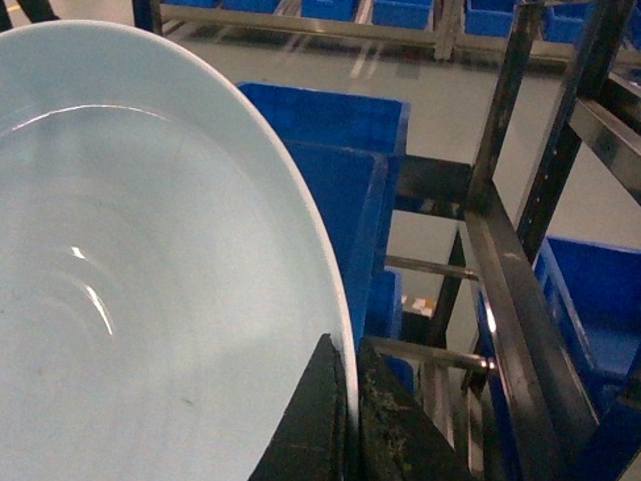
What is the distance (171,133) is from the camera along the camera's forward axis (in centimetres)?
12.5

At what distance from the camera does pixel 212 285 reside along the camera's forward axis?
0.12 m

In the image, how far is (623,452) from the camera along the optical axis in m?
0.30

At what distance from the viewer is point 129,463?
0.12 m

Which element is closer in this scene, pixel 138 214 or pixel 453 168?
pixel 138 214

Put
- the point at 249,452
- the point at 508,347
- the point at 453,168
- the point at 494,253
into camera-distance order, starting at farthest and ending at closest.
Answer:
the point at 453,168 → the point at 494,253 → the point at 508,347 → the point at 249,452

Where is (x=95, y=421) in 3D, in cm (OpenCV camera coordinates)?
(-5.4, 4.3, 12.4)

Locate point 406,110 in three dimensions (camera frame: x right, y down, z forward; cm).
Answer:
(15.0, -23.1, 93.7)

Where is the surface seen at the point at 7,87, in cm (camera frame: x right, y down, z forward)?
(-8.2, -4.0, 13.4)

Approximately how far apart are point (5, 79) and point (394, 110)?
931 mm

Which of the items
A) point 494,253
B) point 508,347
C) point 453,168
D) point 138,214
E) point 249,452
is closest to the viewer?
point 249,452

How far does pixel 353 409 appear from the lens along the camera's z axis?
0.280ft

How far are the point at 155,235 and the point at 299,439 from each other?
72 millimetres

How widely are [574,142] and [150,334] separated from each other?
36.41 inches

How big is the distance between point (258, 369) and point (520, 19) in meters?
0.90

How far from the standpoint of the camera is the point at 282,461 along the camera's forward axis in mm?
68

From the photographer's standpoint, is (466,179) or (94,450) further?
(466,179)

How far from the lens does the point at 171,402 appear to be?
0.12 meters

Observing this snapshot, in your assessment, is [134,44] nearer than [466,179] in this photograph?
Yes

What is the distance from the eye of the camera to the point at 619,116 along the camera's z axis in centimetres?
80.8

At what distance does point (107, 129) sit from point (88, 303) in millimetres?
45

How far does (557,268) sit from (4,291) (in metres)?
1.12

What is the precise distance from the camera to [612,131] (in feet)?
2.30
